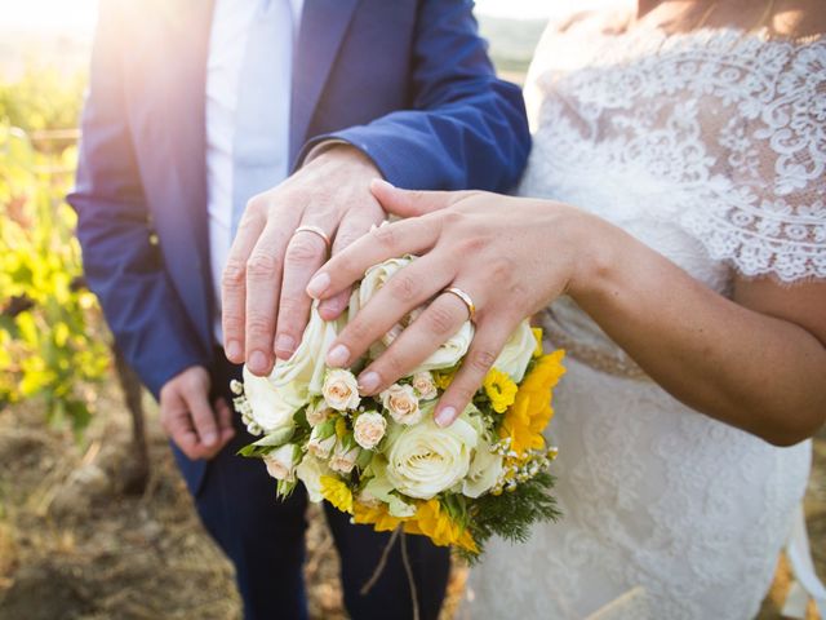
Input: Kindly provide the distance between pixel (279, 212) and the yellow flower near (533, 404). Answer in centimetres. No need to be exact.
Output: Looks like 20 cm.
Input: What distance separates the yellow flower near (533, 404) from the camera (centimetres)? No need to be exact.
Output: Depth: 46 cm.
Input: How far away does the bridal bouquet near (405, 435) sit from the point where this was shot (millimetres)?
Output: I'd say 431 mm.
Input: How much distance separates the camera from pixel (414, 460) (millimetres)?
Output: The depth is 428 mm.
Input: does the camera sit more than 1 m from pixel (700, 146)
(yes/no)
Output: No.
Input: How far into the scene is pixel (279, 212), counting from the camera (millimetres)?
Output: The depth is 471 mm.
